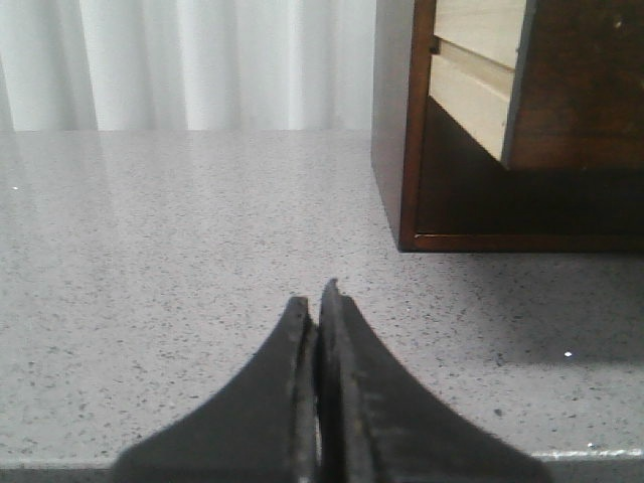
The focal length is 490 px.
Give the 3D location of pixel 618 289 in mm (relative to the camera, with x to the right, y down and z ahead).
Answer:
(187, 44, 315)

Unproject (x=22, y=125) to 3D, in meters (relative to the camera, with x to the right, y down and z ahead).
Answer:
(-0.468, -0.146, 0.775)

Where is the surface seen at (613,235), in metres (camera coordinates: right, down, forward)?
(0.209, 0.012, 0.359)

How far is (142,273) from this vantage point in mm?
340

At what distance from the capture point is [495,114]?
0.20 metres

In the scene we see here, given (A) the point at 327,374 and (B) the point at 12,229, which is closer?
(A) the point at 327,374

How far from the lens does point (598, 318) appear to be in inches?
11.21

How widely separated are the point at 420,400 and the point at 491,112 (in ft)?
0.52

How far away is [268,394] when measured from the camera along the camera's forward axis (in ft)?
0.24

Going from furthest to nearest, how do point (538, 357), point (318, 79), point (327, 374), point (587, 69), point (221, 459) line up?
1. point (318, 79)
2. point (538, 357)
3. point (587, 69)
4. point (327, 374)
5. point (221, 459)

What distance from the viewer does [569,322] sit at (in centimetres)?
28.2

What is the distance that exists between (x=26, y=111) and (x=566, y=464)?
0.84m

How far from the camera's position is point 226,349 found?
0.858ft

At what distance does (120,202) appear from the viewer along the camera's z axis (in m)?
0.47

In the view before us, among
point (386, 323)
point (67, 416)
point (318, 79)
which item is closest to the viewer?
point (67, 416)

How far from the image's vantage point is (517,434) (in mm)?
208

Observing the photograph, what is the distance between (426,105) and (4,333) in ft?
0.94

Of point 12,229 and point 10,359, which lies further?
point 12,229

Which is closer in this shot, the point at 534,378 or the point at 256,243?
the point at 534,378

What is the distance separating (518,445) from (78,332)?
23.0cm

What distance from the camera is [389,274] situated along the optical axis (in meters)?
0.34

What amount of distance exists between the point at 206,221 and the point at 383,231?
0.15 meters

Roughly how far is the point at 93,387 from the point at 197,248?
15.3 centimetres
